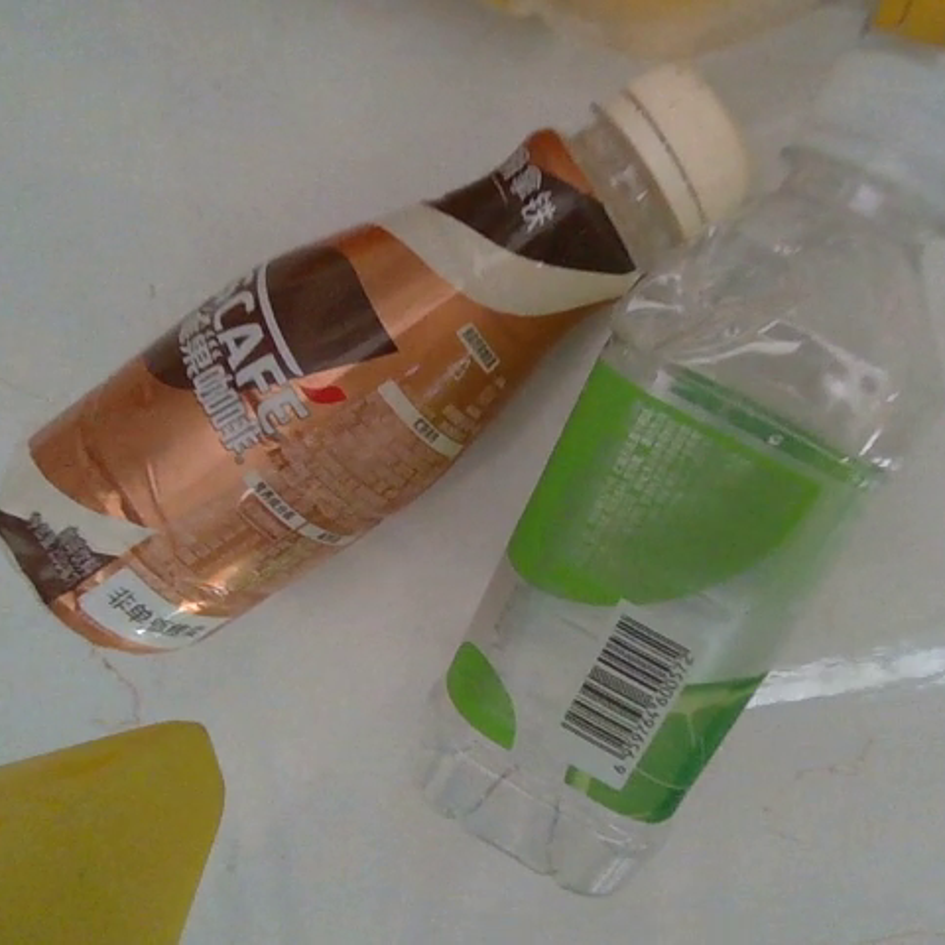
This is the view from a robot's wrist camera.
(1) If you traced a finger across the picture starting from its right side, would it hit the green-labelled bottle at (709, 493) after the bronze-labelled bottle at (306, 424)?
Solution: No.
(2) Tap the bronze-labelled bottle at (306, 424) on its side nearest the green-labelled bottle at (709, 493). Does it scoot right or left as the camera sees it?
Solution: Left.
